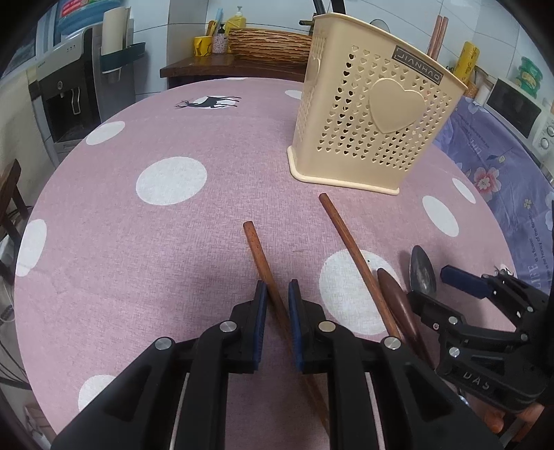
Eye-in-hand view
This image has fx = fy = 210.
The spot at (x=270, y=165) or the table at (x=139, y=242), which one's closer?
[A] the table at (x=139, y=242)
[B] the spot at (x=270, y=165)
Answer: A
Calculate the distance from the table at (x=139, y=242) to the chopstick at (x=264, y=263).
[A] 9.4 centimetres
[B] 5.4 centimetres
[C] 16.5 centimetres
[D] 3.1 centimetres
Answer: A
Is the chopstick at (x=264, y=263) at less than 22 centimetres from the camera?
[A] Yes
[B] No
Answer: A
